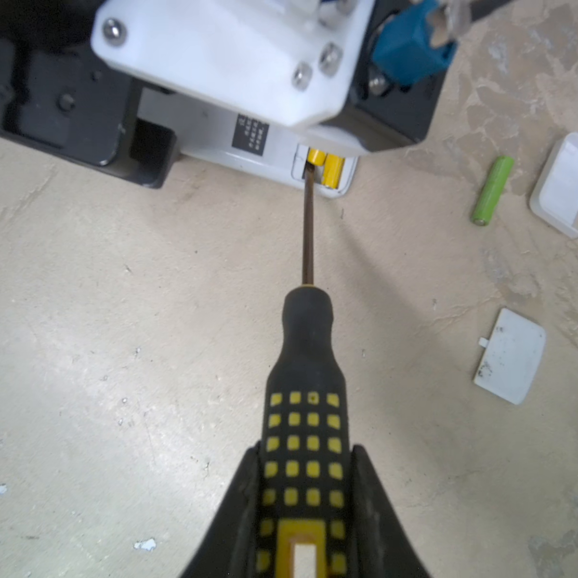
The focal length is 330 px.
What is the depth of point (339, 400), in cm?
8.4
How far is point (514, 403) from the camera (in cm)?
20.2
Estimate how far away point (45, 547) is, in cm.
17.0
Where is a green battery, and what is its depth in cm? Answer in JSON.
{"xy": [501, 167], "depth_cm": 20.5}
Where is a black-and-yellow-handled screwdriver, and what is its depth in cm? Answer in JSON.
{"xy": [305, 518], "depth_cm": 6.7}
